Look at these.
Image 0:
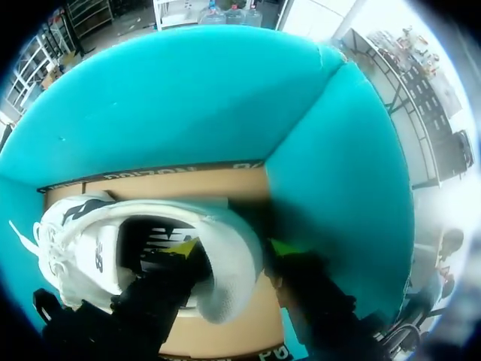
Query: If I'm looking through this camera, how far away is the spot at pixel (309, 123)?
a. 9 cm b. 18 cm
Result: a
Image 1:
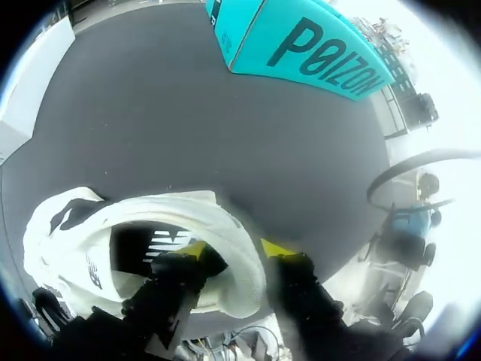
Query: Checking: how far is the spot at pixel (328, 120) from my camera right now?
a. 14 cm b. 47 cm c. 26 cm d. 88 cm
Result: c
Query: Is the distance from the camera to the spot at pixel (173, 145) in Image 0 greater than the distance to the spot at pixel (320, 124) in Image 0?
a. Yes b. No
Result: a
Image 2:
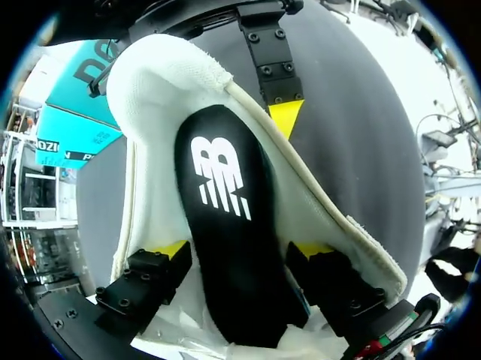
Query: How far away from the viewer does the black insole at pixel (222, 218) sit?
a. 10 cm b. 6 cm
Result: a
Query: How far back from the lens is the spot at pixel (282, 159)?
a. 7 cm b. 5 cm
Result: a
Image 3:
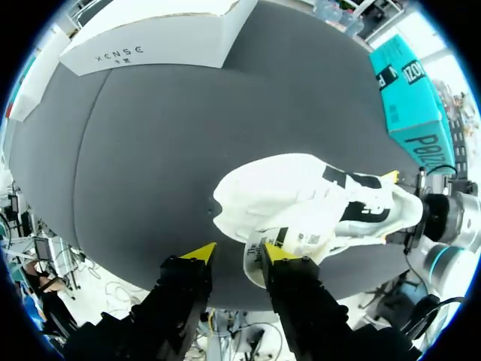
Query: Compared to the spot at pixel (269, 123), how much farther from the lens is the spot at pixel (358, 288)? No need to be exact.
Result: 4 cm
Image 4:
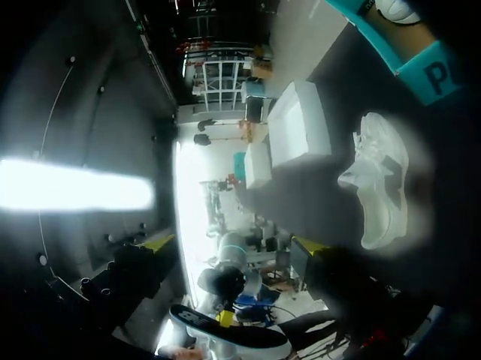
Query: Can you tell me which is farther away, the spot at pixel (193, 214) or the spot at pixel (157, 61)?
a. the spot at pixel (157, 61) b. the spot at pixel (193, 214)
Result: b
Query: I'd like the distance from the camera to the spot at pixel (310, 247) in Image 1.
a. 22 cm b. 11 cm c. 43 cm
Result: a
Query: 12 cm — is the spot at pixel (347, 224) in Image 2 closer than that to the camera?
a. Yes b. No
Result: a
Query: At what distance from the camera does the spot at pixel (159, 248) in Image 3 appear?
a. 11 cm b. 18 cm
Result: b
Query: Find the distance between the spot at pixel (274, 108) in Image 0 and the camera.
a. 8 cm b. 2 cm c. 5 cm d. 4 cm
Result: a
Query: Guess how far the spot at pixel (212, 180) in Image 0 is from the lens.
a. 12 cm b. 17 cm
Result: b
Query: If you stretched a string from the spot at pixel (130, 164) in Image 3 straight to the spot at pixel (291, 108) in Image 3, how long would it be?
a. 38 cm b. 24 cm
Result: b
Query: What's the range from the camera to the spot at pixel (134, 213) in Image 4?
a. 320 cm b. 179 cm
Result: a
